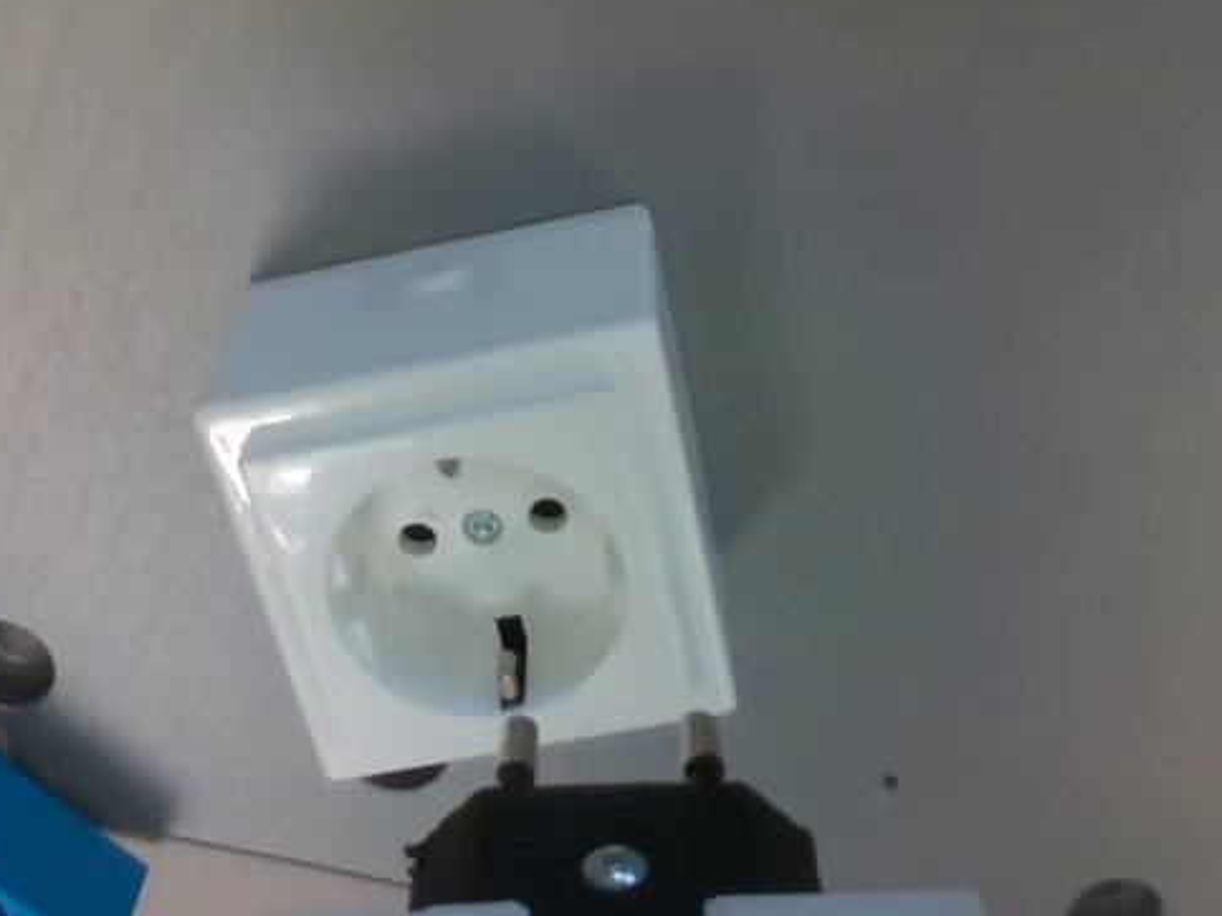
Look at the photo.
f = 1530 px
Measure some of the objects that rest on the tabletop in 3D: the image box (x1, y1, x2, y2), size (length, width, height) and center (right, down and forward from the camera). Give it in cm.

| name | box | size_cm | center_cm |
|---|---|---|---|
| white power socket | [197, 207, 734, 777] | [5.9, 5.9, 5.1] | [-1.7, 0.3, 22.0] |

